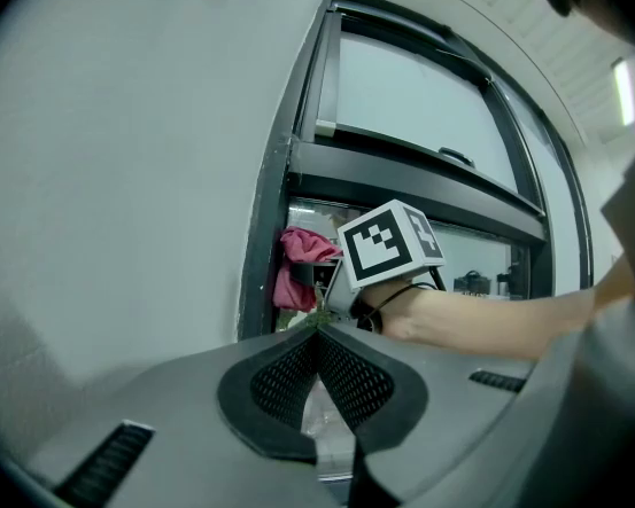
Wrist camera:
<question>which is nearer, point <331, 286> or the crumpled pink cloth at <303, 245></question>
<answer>Point <331, 286>.</answer>
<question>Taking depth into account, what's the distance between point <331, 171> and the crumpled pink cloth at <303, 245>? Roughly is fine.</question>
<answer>Approx. 126 millimetres.</answer>
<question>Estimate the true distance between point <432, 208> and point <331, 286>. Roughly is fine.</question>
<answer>Approx. 280 millimetres.</answer>
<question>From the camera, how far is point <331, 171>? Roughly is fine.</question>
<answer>Approx. 251 millimetres.</answer>
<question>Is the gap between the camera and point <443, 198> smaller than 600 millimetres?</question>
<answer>Yep.</answer>
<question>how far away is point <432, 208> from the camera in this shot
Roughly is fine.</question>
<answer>Approx. 302 millimetres.</answer>
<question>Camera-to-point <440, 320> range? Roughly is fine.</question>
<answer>Approx. 137 millimetres.</answer>
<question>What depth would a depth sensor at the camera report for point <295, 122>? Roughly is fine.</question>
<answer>Approx. 240 millimetres.</answer>
